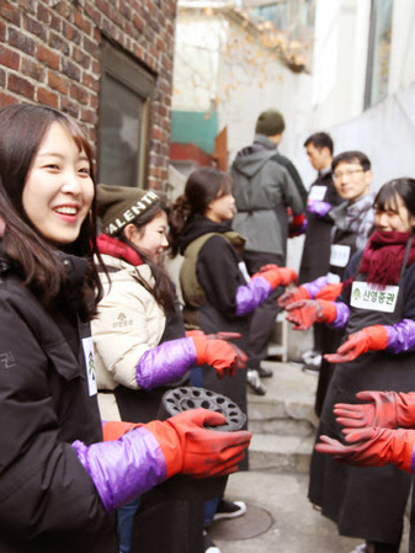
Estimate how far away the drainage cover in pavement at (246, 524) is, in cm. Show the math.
Endpoints: (214, 538), (269, 511)
Physical size: about 37.0 cm
Apparent size = sqrt((269 - 214)^2 + (538 - 511)^2) = 61 px
Focal length: about 610 px
Distance from the camera = focal length * physical size / apparent size = 610 * 37.0 / 61 = 370.0 cm
